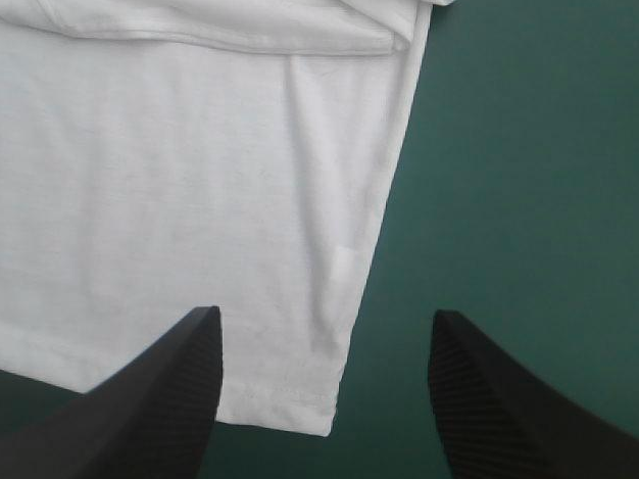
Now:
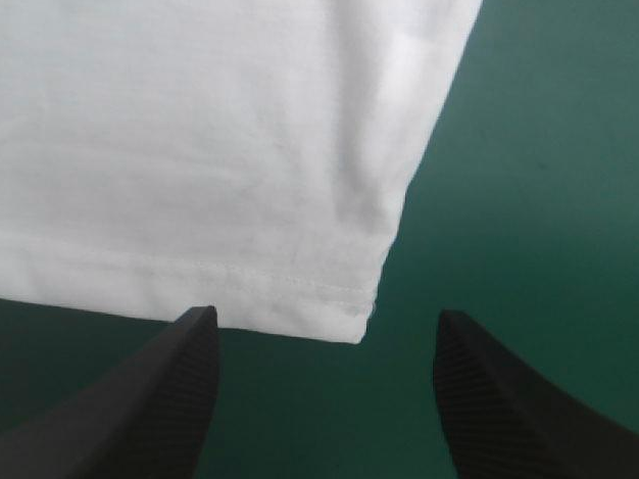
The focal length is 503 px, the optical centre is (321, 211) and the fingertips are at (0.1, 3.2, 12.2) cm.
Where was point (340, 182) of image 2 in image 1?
[312, 327]
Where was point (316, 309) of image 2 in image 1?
[300, 411]
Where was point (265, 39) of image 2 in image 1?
[271, 250]
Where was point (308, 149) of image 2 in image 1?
[294, 308]
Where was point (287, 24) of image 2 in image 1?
[282, 242]
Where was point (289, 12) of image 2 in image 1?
[283, 237]
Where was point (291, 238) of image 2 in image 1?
[285, 363]
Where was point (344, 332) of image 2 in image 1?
[317, 427]
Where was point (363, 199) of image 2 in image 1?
[326, 337]
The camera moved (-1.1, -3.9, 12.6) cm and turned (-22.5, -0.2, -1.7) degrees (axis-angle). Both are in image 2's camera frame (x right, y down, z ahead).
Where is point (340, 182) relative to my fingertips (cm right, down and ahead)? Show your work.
In image 1: (312, 327)
Lens distortion: small
Without the rotation = (312, 327) rotated by (22.5, 0.2, 1.7) degrees = (313, 126)
Parallax in y = 126 - 182 = -56 px
Pixels from centre = 126 - 211 = -85 px
Depth = (focal length * move down - pixels from centre * move ahead) / parallax = (503 * (-3.9) - (-85) * 12.6) / (-56) = (-1961.7 - (-1071)) / (-56) = -890.7 / (-56) = 15.9 cm
Right of the camera = (x - centre x) * depth / focal length = (340 - 321) * 15.9 / 503 = 0.6 cm
Down from the camera = (y - centre y) * depth / focal length = (182 - 211) * 15.9 / 503 = -0.9 cm
Offset = (right, down, depth) - fingertips = (0.6, -0.9, 15.9) - (0.1, 3.2, 12.2) = (0.5, -4.1, 3.7) cm
Between the fingers? no
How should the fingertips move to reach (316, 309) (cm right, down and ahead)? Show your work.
In image 1: (300, 411)
Lens distortion: small
Without the rotation = (300, 411) rotated by (22.5, 0.2, 1.7) degrees = (301, 203)
Parallax in y = 203 - 309 = -106 px
Pixels from centre = 203 - 211 = -8 px
Depth = (focal length * move down - pixels from centre * move ahead) / parallax = (503 * (-3.9) - (-8) * 12.6) / (-106) = (-1961.7 - (-100.8)) / (-106) = -1860.9 / (-106) = 17.6 cm
Right of the camera = (x - centre x) * depth / focal length = (316 - 321) * 17.6 / 503 = -0.2 cm
Down from the camera = (y - centre y) * depth / focal length = (309 - 211) * 17.6 / 503 = 3.4 cm
Offset = (right, down, depth) - fingertips = (-0.2, 3.4, 17.6) - (0.1, 3.2, 12.2) = (-0.3, 0.2, 5.4) cm
Between the fingers? no
